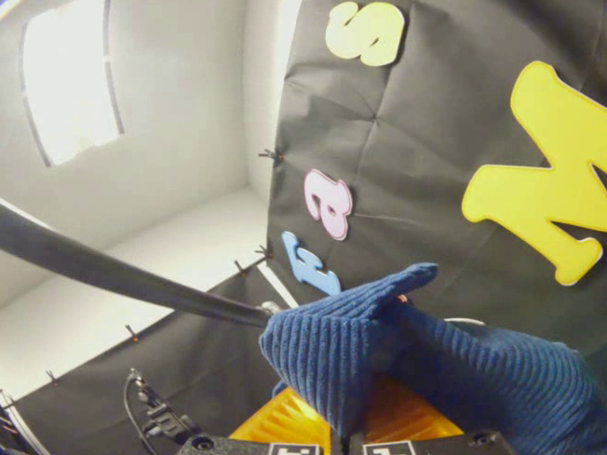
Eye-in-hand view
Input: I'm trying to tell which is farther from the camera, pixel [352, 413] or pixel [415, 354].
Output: pixel [415, 354]
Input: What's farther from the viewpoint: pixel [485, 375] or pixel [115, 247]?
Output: pixel [115, 247]
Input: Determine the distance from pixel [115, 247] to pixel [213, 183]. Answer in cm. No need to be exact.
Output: 100
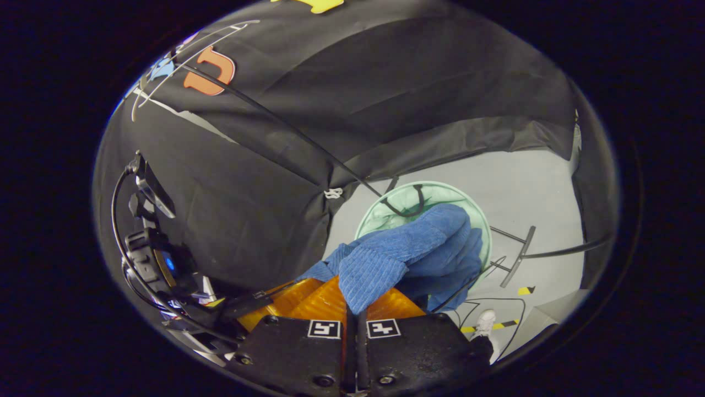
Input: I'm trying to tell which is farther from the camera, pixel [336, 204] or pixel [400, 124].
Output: pixel [336, 204]
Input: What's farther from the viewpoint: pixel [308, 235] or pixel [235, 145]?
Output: pixel [308, 235]
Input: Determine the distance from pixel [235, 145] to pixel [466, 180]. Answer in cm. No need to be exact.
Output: 125
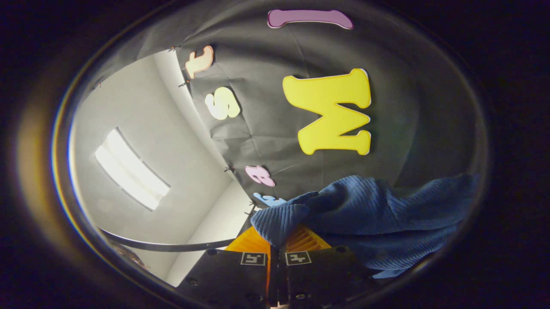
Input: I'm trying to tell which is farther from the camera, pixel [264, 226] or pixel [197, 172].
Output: pixel [197, 172]
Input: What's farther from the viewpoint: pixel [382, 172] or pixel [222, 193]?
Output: pixel [222, 193]
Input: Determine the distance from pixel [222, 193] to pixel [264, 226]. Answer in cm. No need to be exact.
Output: 254
